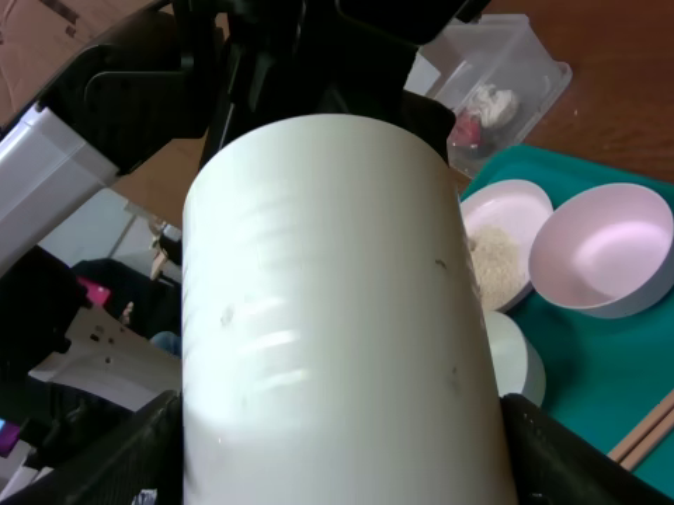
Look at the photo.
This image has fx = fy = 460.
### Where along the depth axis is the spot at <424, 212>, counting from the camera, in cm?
about 9.0 cm

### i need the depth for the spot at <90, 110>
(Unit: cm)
about 23.6 cm

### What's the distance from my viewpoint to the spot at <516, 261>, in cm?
about 49.0 cm

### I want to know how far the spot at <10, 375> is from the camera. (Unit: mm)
about 361 mm

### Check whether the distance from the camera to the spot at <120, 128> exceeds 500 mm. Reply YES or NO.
NO

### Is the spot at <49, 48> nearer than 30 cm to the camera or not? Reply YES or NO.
NO

